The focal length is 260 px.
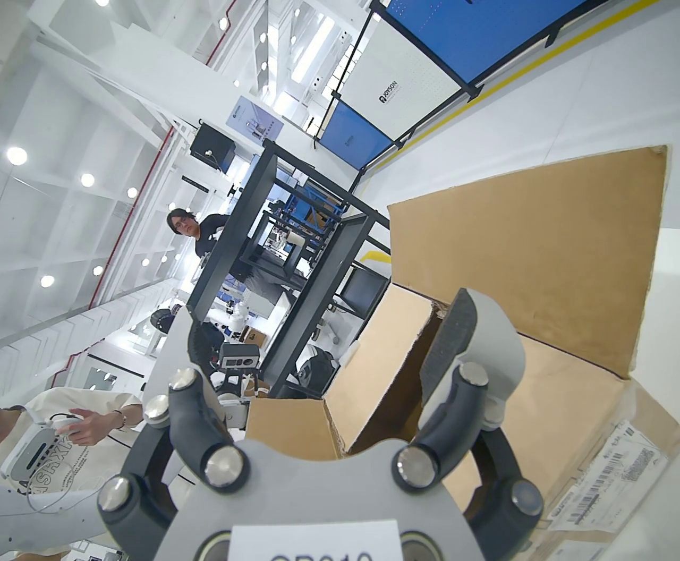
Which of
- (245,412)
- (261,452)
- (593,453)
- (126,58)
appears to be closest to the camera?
(261,452)

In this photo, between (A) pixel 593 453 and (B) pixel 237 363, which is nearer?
(A) pixel 593 453

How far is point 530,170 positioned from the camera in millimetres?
166

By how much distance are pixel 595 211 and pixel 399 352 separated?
0.239 m

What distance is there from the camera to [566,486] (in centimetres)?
13.4

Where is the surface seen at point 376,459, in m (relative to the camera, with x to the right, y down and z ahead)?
(0.010, 0.043, 0.060)

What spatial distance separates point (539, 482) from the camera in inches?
5.61

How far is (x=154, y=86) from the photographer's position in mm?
2718

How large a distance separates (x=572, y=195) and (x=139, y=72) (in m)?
4.120

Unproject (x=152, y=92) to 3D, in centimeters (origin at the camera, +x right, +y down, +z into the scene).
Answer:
(-206.7, -210.1, 272.4)

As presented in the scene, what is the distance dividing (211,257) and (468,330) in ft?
2.203

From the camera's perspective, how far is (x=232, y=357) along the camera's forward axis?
0.434 m

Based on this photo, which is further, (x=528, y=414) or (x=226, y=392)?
(x=226, y=392)

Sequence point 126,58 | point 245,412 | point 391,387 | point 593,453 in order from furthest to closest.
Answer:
point 126,58 > point 245,412 > point 391,387 > point 593,453

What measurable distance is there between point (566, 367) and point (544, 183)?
0.120m

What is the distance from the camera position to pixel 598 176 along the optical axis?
0.423 feet

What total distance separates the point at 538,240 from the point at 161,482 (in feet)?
0.746

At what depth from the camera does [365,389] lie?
0.348 metres

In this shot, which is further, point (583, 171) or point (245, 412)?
point (245, 412)

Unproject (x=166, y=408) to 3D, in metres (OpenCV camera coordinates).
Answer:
(-0.049, 0.038, 0.073)

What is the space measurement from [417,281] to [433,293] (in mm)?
37

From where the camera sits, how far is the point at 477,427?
6.5cm

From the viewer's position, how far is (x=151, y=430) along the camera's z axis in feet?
0.234
